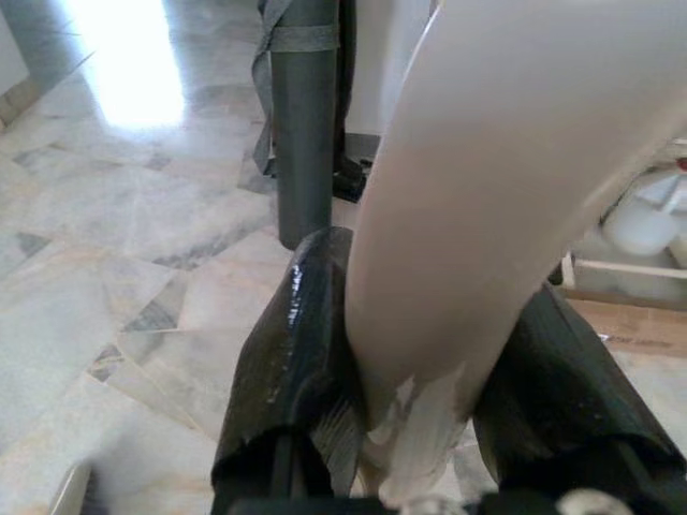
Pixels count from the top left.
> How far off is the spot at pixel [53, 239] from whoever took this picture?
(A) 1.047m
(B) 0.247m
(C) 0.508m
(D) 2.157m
(A)
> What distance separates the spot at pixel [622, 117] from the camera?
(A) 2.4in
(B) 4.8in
(A)
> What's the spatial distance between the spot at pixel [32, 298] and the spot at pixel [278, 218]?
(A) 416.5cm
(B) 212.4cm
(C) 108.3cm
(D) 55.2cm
(D)
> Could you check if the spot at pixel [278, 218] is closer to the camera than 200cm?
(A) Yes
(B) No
(A)
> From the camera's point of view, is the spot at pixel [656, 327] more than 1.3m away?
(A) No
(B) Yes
(A)
